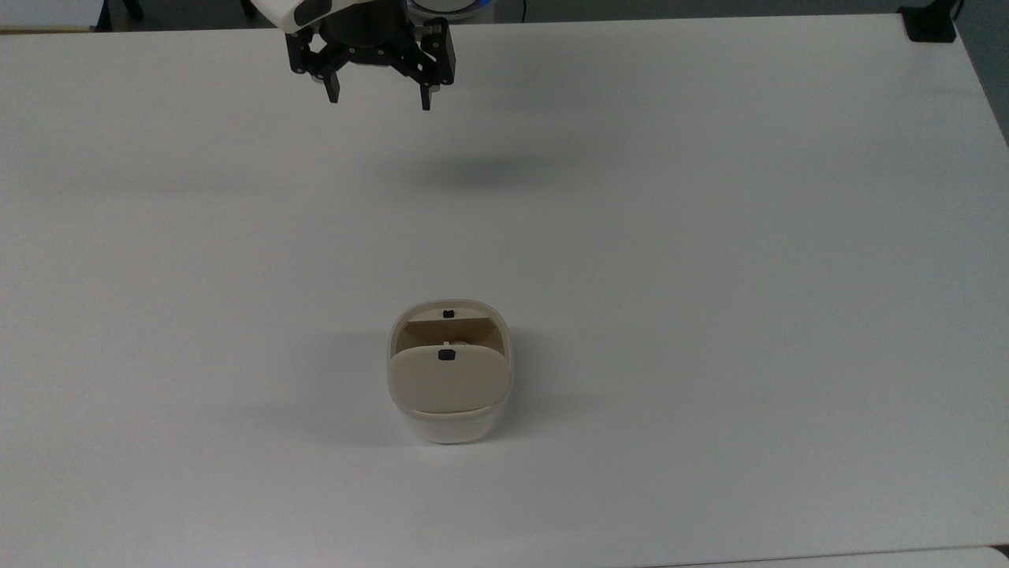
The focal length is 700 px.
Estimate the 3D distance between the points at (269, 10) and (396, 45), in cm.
13.9
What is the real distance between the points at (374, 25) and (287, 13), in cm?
8.4
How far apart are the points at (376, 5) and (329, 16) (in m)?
0.043
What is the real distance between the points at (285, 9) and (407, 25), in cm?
13.8
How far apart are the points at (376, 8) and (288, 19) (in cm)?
7.8
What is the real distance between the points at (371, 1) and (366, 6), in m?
0.007
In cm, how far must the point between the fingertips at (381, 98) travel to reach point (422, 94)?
5.3
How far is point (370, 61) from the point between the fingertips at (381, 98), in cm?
6.9
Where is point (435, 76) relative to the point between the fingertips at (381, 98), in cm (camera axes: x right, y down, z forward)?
6.0, -0.8, -4.5
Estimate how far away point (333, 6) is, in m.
0.531
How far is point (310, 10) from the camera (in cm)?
52.2
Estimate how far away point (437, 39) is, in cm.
61.6
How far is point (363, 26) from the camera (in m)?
0.573
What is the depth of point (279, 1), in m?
0.507
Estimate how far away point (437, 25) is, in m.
0.622
